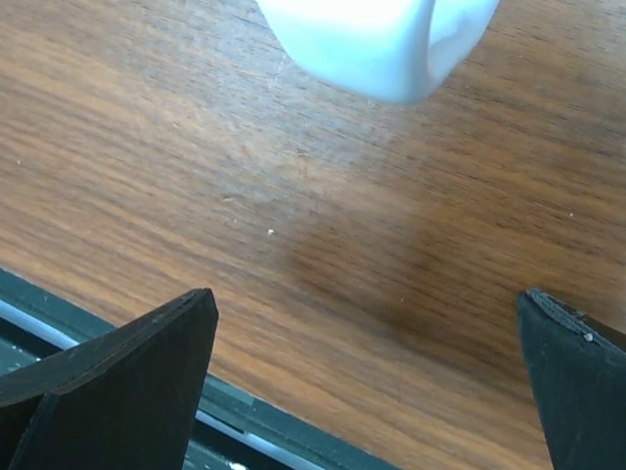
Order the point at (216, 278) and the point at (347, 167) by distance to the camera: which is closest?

The point at (347, 167)

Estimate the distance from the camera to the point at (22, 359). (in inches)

9.8 inches

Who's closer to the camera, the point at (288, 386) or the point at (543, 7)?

The point at (543, 7)

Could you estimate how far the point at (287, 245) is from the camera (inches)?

6.8 inches

